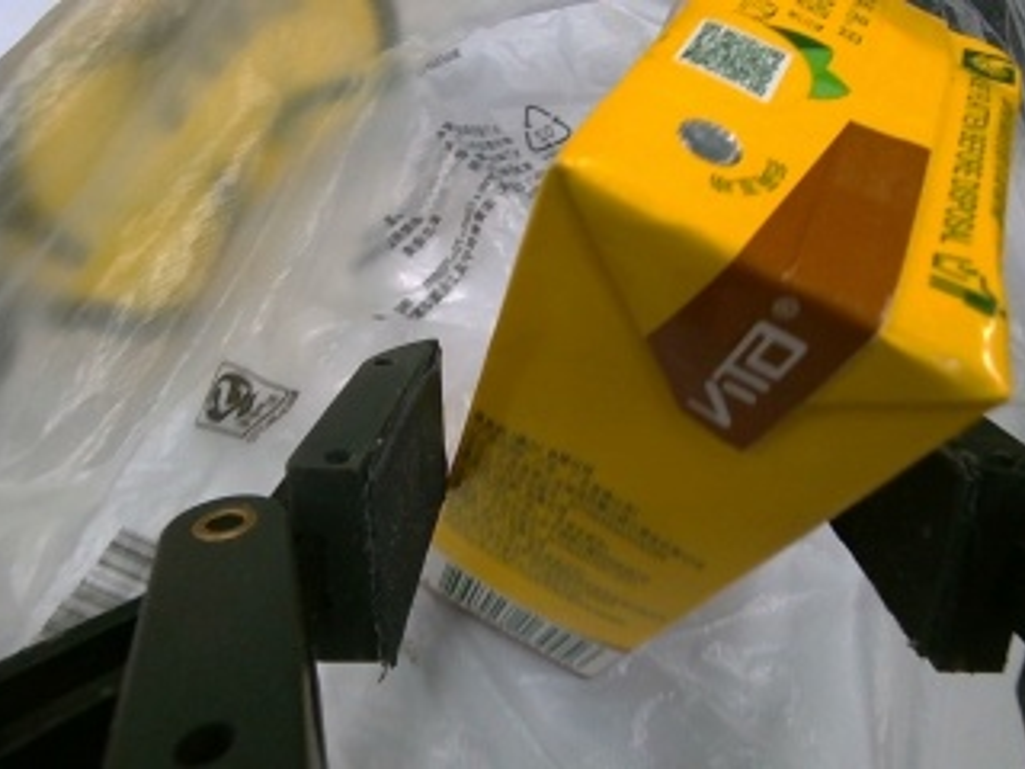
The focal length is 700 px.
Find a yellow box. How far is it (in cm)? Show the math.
Position in the image: (751, 344)
Edges: (517, 264), (980, 413)
Size in the image = sqrt((980 - 517)^2 + (413 - 264)^2) = 486 px
Actual size: about 3.9 cm
Depth = focal length * actual size / size in the image = 700 * 3.9 / 486 = 5.6 cm
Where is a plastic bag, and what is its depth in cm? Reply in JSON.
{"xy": [783, 680], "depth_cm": 14.6}
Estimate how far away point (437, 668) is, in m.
0.132
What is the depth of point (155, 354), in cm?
14.9
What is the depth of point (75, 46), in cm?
13.8
